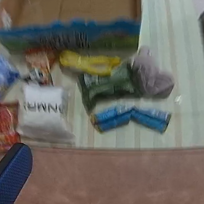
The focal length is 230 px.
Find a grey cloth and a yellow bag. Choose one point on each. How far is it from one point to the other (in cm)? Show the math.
Grey cloth: at (153, 76), depth ≈ 53.1 cm
Yellow bag: at (88, 61), depth ≈ 53.7 cm
Difference in the image plane ≈ 15.6 cm
Depth difference = 53.7 − 53.1 = 0.6 cm
Total distance = √(difference in the image plane² + depth difference²) = √(15.6² + 0.6²) = 15.6 cm
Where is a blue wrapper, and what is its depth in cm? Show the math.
Pixel: (136, 116)
Edges: (93, 118), (170, 120)
Size in pixels = √((170 − 93)² + (120 − 118)²) = 77 px
Real size ≈ 17.0 cm
Distance from the camera = focal length × real size / size in pixels = 230 × 17.0 / 77 = 50.8 cm
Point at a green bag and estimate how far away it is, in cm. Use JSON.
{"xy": [109, 85], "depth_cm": 51.8}
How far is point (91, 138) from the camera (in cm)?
49.7
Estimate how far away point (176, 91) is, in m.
0.532
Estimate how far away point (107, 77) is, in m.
0.527
